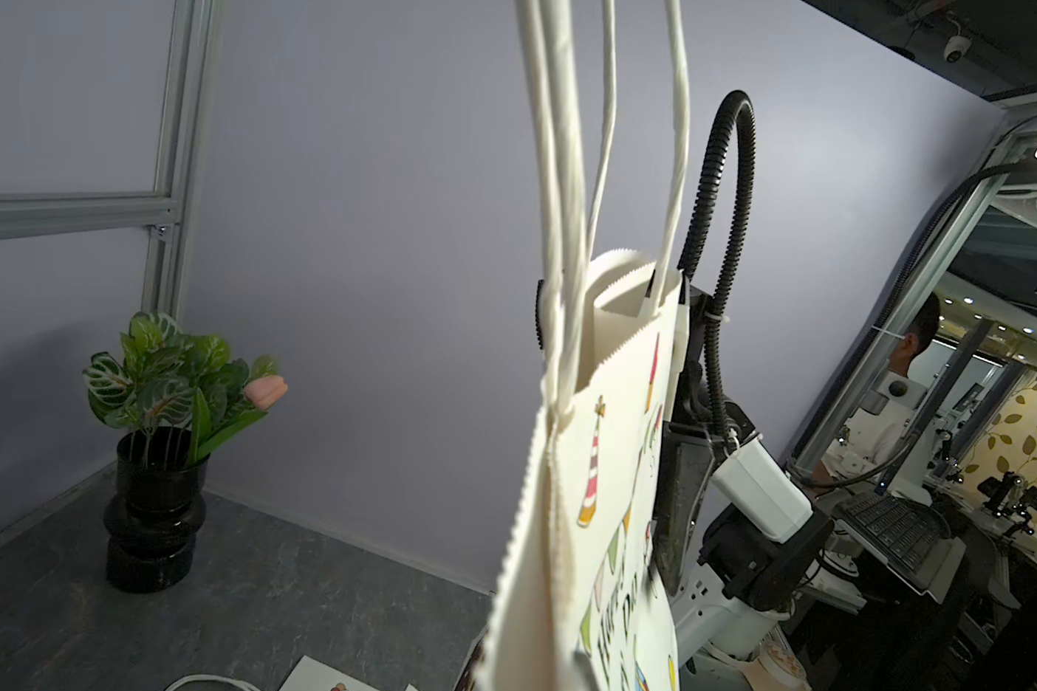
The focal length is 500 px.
Q1. Measuring in pixels up from the bottom edge of the photo, is the black vase at a lesser height than the plant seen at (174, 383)?
A1. yes

Q2. If only the left half of the picture were kept, would the plant be cropped out?
A2. no

